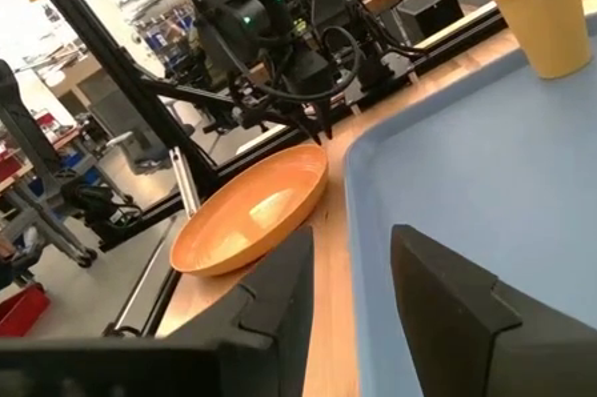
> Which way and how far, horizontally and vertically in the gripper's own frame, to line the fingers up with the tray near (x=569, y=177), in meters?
Right by 0.185 m and down by 0.067 m
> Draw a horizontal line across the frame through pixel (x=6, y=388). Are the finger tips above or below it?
Above
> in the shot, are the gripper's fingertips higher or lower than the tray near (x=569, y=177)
Lower
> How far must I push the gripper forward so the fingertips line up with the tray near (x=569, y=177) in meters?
Approximately 0.218 m
